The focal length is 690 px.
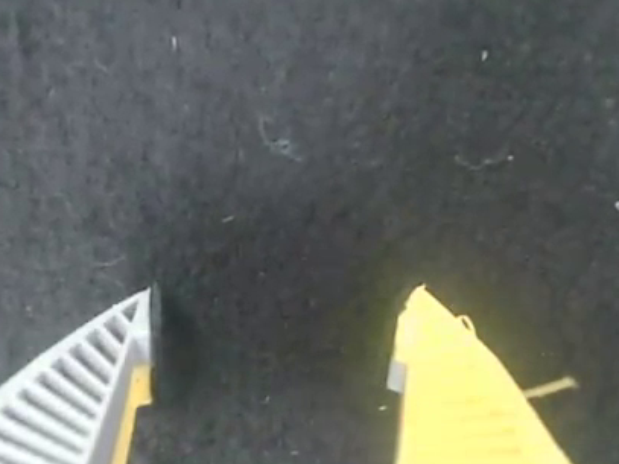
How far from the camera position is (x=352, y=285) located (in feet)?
0.414

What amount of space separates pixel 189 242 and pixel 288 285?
0.76 inches

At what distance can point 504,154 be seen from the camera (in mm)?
126

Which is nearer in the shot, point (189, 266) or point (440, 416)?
point (440, 416)

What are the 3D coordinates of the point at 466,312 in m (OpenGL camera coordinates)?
(0.028, -0.015, -0.131)

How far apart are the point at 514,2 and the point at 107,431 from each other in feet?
0.309

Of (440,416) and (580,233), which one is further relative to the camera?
(580,233)

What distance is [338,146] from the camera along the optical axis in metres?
0.120

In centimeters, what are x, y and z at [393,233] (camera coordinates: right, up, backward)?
(1.5, 0.0, -12.5)

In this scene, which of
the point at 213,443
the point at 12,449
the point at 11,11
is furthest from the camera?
the point at 213,443

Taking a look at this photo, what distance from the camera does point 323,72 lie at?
0.117 metres

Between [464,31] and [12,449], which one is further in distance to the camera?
[464,31]

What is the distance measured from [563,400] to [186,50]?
0.096 m

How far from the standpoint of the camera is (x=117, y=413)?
0.295 ft

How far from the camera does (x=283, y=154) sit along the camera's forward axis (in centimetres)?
11.9

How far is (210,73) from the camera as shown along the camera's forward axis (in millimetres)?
113

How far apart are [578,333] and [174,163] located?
0.081m

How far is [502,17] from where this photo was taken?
0.121m

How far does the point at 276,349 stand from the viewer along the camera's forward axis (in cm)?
12.6

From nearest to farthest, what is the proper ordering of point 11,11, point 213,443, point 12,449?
point 12,449 → point 11,11 → point 213,443

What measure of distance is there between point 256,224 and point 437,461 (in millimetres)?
50

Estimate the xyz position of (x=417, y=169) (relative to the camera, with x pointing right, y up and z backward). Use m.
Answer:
(0.019, 0.011, -0.124)

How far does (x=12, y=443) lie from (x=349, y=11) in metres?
0.083
